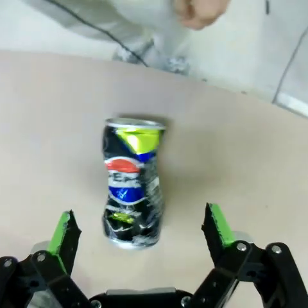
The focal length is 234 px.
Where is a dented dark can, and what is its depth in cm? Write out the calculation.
Pixel: (133, 186)
Endpoints: (107, 182), (159, 183)
Apparent size = sqrt((159 - 107)^2 + (183 - 182)^2) = 52 px
True size: about 4.4 cm
Distance from the camera = focal length * true size / apparent size = 234 * 4.4 / 52 = 19.8 cm
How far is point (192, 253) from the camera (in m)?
0.230
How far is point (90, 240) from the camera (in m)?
0.250
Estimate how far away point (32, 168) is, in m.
0.247
